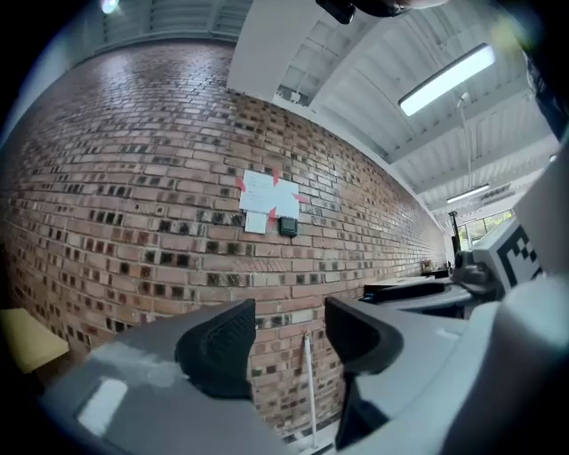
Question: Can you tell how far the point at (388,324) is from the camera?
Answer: 4.3 cm.

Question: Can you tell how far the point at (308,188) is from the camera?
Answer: 75.9 cm.

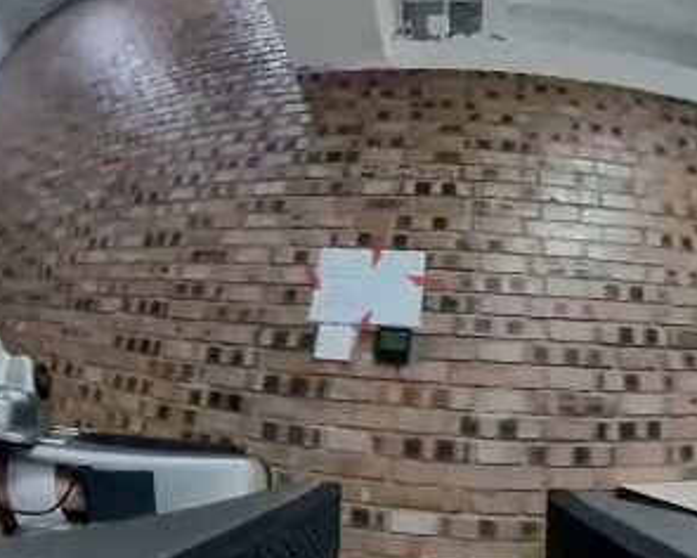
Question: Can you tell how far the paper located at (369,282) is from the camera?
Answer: 96.4 cm.

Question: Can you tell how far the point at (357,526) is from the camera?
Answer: 73.9 cm.

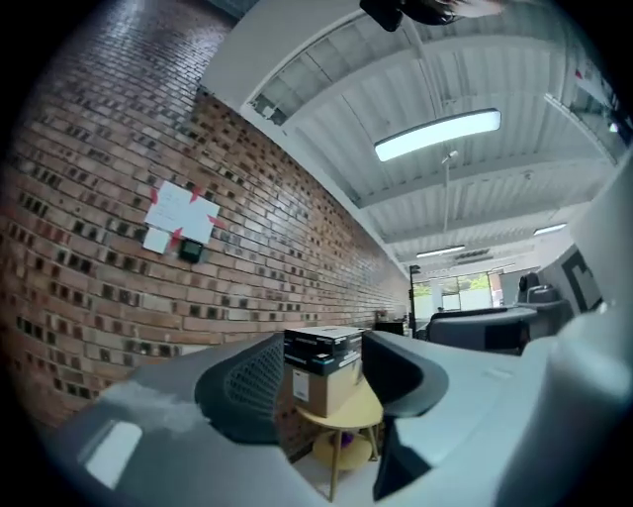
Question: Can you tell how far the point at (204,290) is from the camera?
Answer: 55.0 cm.

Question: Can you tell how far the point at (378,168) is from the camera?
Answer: 166.9 cm.

